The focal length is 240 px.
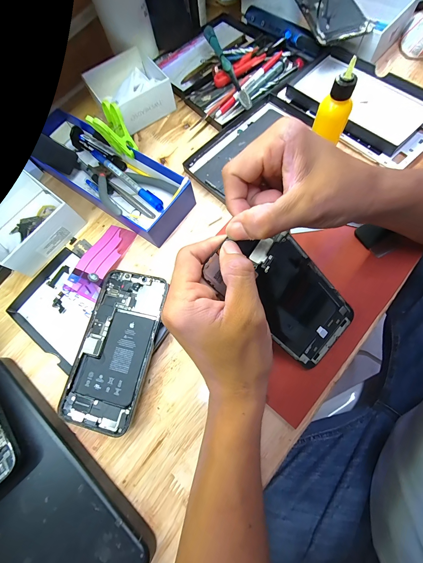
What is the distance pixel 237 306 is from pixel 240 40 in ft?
1.580

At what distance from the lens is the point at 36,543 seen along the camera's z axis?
0.678 ft

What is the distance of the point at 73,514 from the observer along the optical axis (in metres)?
0.209

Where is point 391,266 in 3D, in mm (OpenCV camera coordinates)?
(198, -17, 264)

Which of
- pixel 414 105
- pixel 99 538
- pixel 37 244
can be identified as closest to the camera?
pixel 99 538

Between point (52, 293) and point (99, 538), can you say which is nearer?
point (99, 538)

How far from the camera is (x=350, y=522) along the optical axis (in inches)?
11.97

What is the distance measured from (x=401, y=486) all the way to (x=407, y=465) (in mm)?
24

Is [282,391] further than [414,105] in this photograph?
No

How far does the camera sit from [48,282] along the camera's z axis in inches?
12.00

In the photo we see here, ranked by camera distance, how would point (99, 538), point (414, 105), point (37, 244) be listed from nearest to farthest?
point (99, 538) < point (37, 244) < point (414, 105)

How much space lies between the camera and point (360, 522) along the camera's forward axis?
1.004 feet

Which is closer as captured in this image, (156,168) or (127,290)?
(127,290)

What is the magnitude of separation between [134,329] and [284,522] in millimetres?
305

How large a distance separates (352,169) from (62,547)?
38.0 centimetres

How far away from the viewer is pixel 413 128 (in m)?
0.346

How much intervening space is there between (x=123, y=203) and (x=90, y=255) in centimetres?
8.7

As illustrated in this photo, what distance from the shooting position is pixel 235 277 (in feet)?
0.505

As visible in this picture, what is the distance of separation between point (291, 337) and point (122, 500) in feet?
0.992

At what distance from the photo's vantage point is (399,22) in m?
0.333

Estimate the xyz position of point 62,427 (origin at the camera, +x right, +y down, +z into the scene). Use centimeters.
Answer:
(-15.3, 15.0, 24.5)

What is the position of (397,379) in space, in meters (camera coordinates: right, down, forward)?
(0.308, 0.163, 0.398)

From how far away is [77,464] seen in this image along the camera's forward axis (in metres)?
0.226
